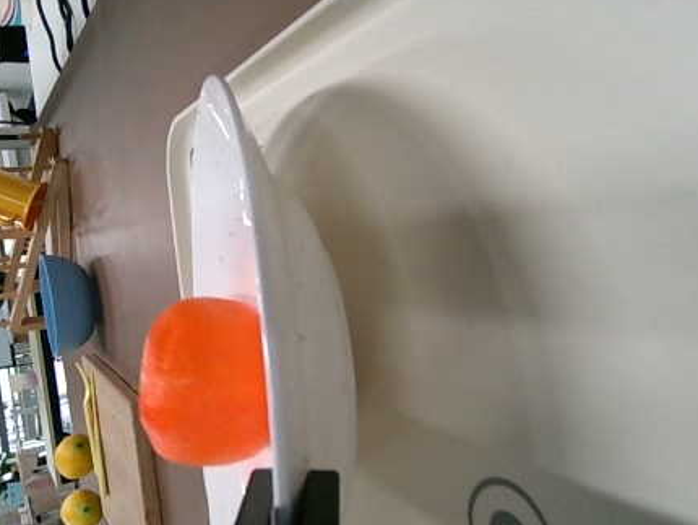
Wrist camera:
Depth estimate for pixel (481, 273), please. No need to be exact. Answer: 0.18 metres
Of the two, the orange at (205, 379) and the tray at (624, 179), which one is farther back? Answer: The orange
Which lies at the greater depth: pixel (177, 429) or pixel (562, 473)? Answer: Pixel (177, 429)
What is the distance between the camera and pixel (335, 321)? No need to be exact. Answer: 0.19 metres
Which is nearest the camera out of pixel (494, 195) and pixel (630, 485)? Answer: Pixel (630, 485)
